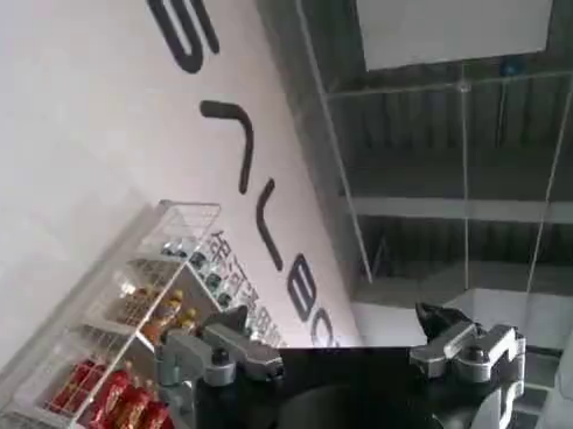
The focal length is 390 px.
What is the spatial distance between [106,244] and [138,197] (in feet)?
0.67

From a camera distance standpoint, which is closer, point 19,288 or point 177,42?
point 19,288

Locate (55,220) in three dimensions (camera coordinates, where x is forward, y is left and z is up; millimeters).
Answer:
(1112, 635, -18)

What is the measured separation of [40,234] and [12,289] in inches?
5.95

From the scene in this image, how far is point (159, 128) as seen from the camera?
1489 millimetres

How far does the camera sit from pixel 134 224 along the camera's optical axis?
1.36 metres

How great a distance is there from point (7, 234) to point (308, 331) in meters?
2.35

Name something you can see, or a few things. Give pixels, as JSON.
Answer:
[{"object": "snack shelf", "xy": [114, 349]}]

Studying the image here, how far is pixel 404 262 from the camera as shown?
14.241 ft

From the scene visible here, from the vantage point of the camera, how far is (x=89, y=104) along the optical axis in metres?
1.22

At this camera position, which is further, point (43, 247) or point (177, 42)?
point (177, 42)

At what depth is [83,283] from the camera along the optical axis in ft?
3.88

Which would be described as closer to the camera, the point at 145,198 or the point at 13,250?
the point at 13,250

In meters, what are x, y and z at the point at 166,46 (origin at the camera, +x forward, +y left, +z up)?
(1.519, 0.455, 0.641)

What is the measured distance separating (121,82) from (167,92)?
8.81 inches

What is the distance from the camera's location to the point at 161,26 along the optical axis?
1491 mm

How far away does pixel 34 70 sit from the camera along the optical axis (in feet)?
3.50

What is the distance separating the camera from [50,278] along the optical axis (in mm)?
1107
